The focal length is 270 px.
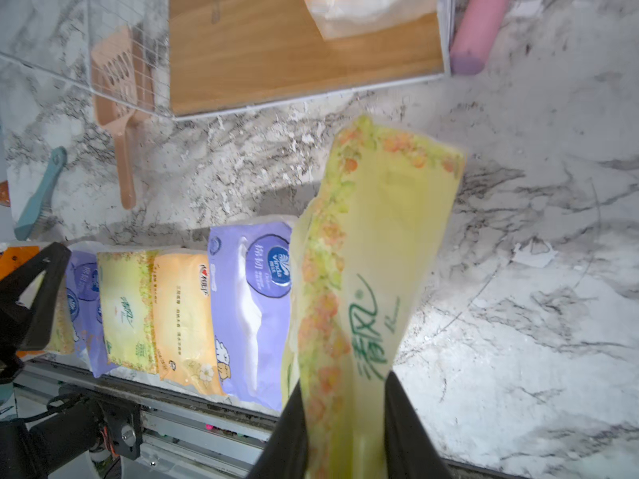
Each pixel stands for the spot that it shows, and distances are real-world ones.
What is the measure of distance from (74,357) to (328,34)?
1.906 feet

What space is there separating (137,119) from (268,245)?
0.270 m

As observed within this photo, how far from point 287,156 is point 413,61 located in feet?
0.427

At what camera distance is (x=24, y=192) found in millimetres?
512

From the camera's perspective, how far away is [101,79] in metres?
0.365

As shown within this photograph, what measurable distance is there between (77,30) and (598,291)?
0.658 metres

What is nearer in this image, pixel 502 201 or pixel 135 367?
pixel 502 201

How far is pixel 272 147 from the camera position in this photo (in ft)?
0.881

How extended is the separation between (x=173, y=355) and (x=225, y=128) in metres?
0.224

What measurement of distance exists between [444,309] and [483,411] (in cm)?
7.6

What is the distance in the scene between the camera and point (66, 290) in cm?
36.3

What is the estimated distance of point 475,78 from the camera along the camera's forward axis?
0.184 m

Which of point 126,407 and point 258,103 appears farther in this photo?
point 126,407

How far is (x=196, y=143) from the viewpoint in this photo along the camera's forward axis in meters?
0.316

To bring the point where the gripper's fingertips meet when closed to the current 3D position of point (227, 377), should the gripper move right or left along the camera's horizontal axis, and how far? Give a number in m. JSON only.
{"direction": "left", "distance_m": 0.085}

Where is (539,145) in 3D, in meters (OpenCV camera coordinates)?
(0.150, -0.059, 0.170)

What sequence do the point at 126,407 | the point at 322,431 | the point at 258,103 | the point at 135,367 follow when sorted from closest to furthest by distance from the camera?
the point at 322,431, the point at 258,103, the point at 135,367, the point at 126,407

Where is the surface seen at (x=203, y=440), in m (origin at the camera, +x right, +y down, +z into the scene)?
(-0.137, 0.225, 0.334)

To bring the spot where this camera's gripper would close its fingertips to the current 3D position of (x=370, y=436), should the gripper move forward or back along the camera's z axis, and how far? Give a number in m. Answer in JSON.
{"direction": "back", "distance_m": 0.026}

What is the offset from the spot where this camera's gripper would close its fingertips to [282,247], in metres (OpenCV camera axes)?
(-0.034, -0.045, 0.103)

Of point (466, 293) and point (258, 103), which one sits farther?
point (258, 103)

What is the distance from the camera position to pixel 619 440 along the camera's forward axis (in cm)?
15.9

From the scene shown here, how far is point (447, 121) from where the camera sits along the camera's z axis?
7.65 inches

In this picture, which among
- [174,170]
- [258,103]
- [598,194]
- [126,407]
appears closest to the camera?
[598,194]

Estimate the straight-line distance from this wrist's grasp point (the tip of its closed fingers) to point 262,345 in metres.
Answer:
0.133

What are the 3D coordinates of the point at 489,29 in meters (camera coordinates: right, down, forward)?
(0.111, -0.127, 0.165)

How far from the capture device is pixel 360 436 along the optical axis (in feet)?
0.229
